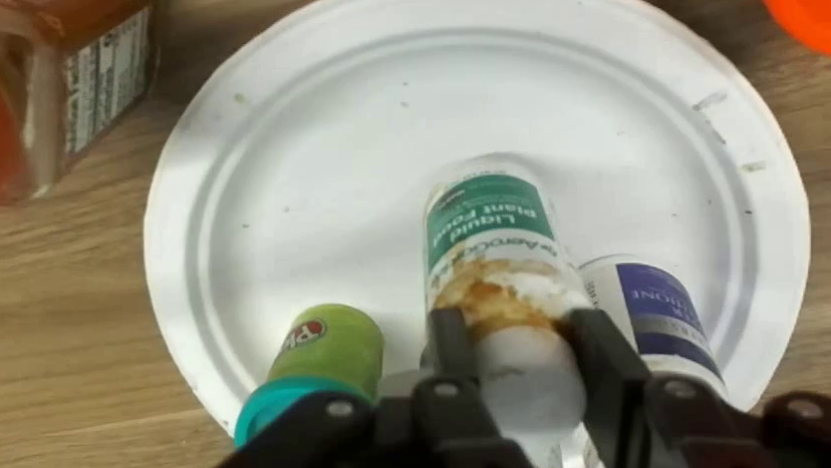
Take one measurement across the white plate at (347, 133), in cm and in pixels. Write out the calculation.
True span ≈ 20.2 cm
Opposite edges: (147, 206), (801, 180)
Apparent span = √((801 − 147)² + (206 − 180)²) = 655 px
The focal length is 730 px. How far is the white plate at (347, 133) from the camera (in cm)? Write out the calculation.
Depth = focal length × true span / apparent span = 730 × 20.2 / 655 = 22.5 cm
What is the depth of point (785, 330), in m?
0.244
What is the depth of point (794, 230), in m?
0.225
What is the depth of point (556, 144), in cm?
23.4
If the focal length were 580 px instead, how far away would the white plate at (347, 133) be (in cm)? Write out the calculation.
Depth = focal length × true span / apparent span = 580 × 20.2 / 655 = 17.9 cm
